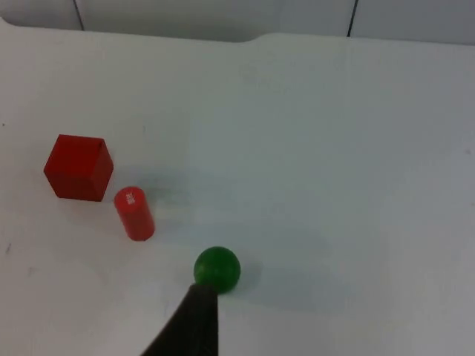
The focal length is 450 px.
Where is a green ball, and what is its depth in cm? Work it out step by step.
Pixel: (217, 270)
Edge pixels: (196, 259), (238, 278)
Size in pixels = sqrt((238 - 196)^2 + (278 - 259)^2) = 46 px
Real size: about 4.3 cm
Distance = focal length * real size / size in pixels = 450 * 4.3 / 46 = 42.1 cm
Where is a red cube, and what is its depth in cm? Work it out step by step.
Pixel: (79, 166)
Edge pixels: (45, 164), (112, 171)
Size in pixels = sqrt((112 - 45)^2 + (171 - 164)^2) = 67 px
Real size: about 7.2 cm
Distance = focal length * real size / size in pixels = 450 * 7.2 / 67 = 48.4 cm
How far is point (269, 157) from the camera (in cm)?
53.0
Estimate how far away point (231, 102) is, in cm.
58.2
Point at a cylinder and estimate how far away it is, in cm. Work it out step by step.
Pixel: (130, 204)
Edge pixels: (121, 218), (148, 209)
Size in pixels = sqrt((148 - 121)^2 + (218 - 209)^2) = 28 px
Real size: about 2.7 cm
Distance = focal length * real size / size in pixels = 450 * 2.7 / 28 = 43.4 cm
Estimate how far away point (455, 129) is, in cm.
55.9
